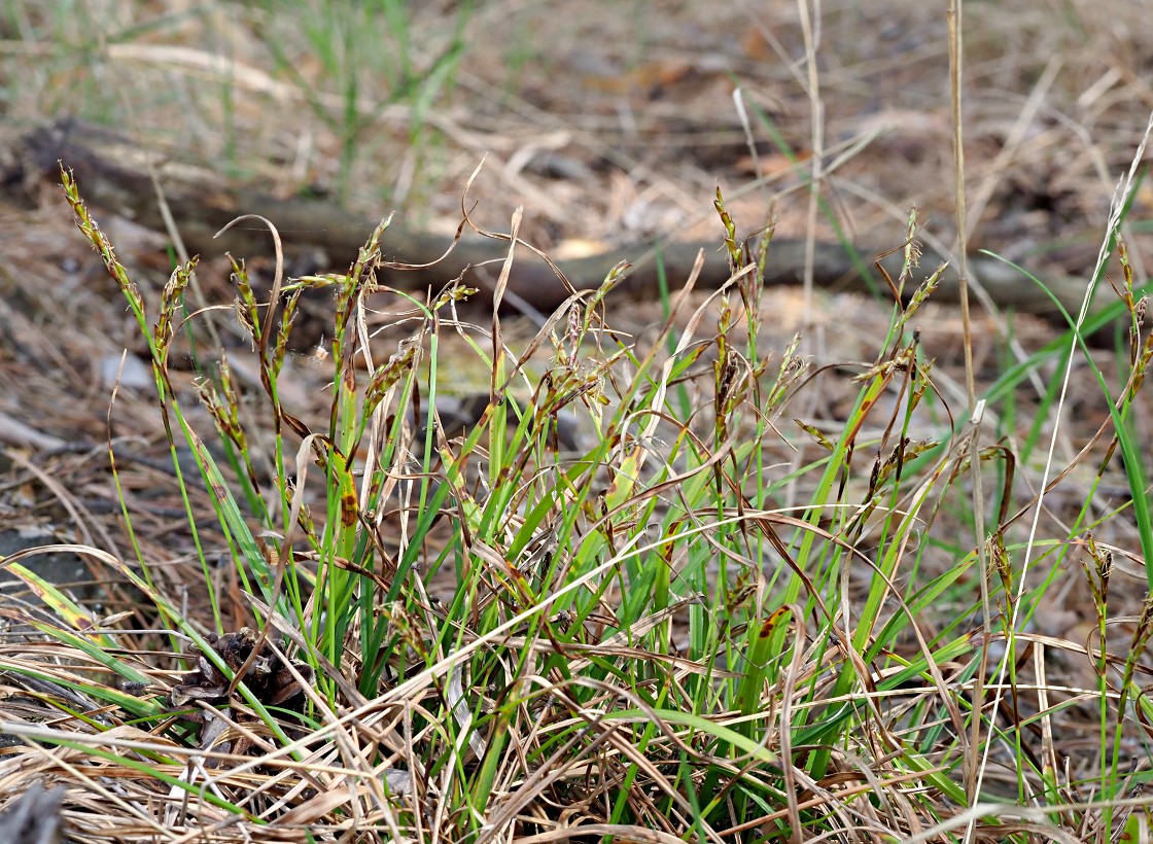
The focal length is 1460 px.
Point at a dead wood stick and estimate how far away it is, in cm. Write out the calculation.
Location: (527, 283)
Edges: (27, 162), (1076, 307)
Size in the image = √((1076 - 27)² + (307 - 162)²) = 1059 px
Physical size ≈ 52.0 cm
Depth = focal length × physical size / size in the image = 1460 × 52.0 / 1059 = 71.7 cm
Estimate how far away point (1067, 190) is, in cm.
91.1
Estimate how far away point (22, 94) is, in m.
0.861
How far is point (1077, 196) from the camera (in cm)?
91.2
